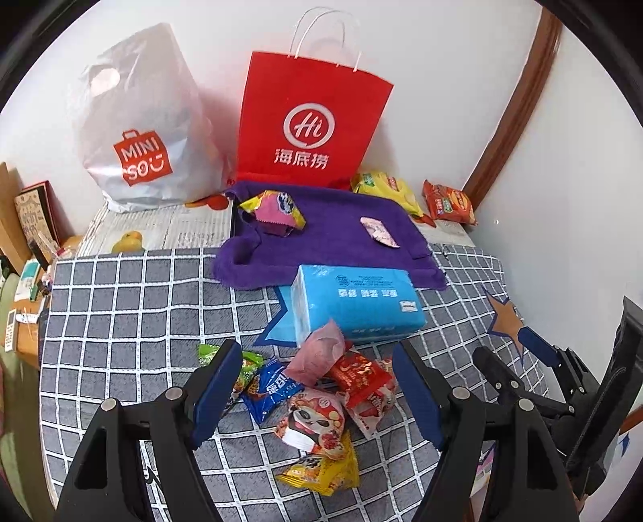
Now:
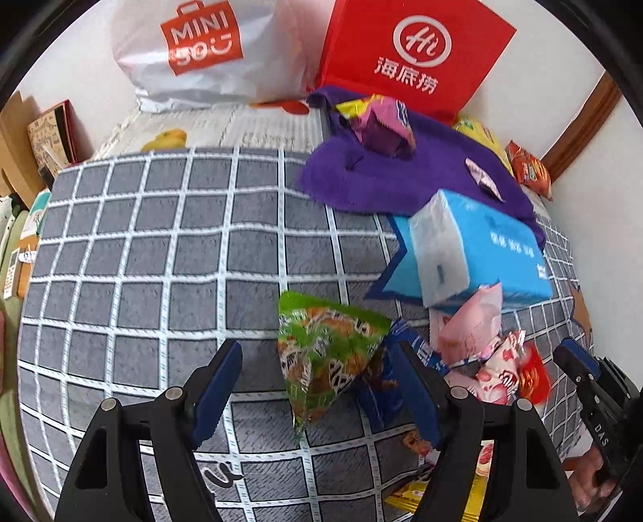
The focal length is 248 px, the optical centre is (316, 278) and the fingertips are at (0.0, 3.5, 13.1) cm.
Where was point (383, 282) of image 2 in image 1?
[265, 334]
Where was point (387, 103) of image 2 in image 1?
[268, 201]
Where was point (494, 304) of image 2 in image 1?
[332, 338]
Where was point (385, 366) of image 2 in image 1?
[260, 385]
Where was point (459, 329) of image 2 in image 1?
[301, 361]
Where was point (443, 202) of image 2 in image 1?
[301, 274]
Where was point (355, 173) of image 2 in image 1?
[244, 265]
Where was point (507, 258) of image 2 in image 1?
[357, 304]
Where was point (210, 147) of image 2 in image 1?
[157, 250]
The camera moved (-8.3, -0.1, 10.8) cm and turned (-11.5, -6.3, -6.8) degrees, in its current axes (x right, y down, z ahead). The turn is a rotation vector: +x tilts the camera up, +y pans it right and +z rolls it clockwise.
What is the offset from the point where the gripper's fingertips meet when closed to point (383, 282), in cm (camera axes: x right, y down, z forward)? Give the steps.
Match in image 1: (265, 334)
Lens distortion: small
Corrected for the turn = (265, 334) rotated by (11.5, 6.3, 6.8) degrees = (291, 278)
Parallax in x = 291 - 383 = -92 px
Pixels from centre = 291 - 316 = -25 px
Depth = (focal length × move right - pixels from centre × move ahead) / parallax = (248 × (-8.3) - (-25) × 10.8) / (-92) = (-2058.4 - (-270)) / (-92) = -1788.4 / (-92) = 19.4 cm
Right of the camera = (x - centre x) × depth / focal length = (383 - 316) × 19.4 / 248 = 5.2 cm
Down from the camera = (y - centre y) × depth / focal length = (282 - 278) × 19.4 / 248 = 0.3 cm
Offset = (right, down, depth) - fingertips = (5.2, 0.3, 19.4) - (0.0, 3.5, 13.1) = (5.2, -3.2, 6.3) cm
Between the fingers? no
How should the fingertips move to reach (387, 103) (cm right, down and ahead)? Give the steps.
Match in image 1: (268, 201)
Lens distortion: too large to triangulate
Depth by eye ≈ 19.3 cm
Right of the camera ≈ 7.0 cm
Down from the camera ≈ -17.4 cm
Offset = (right, down, depth) - fingertips = (7.0, -17.4, 19.3) - (0.0, 3.5, 13.1) = (7.0, -20.9, 6.2) cm
Between the fingers? no
